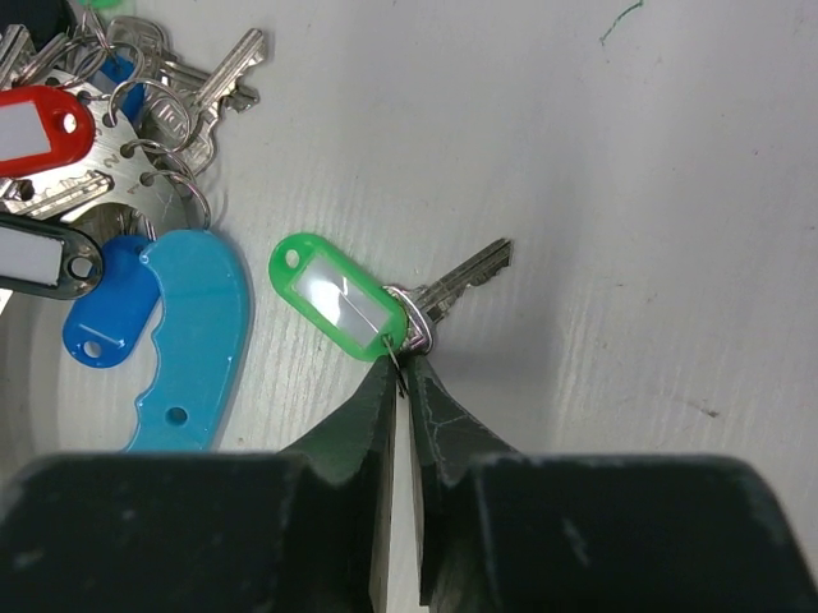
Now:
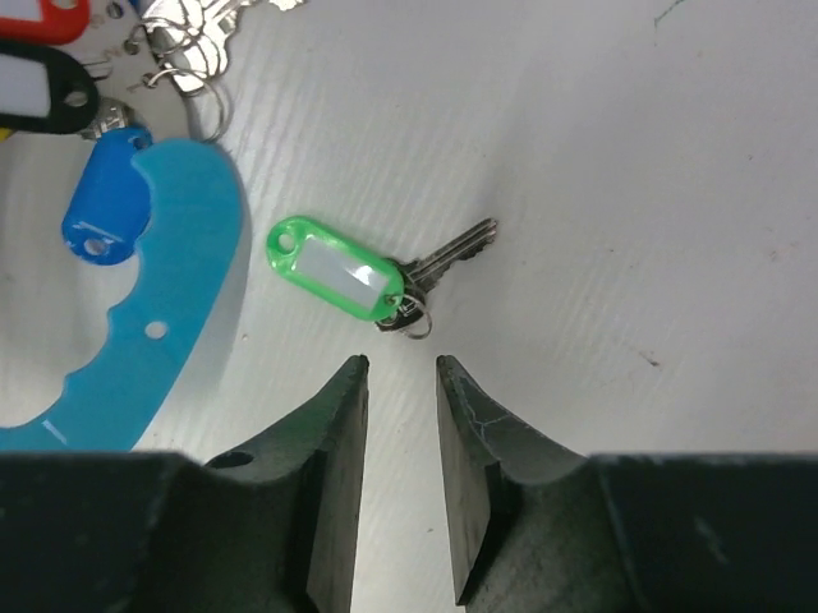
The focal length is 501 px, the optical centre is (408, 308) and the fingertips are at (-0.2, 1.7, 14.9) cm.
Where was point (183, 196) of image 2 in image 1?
[188, 282]
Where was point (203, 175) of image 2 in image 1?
[206, 260]
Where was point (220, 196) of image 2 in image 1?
[223, 277]
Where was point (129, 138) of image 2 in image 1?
[132, 246]
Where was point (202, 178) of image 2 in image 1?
[205, 262]
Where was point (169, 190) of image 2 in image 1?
[174, 279]
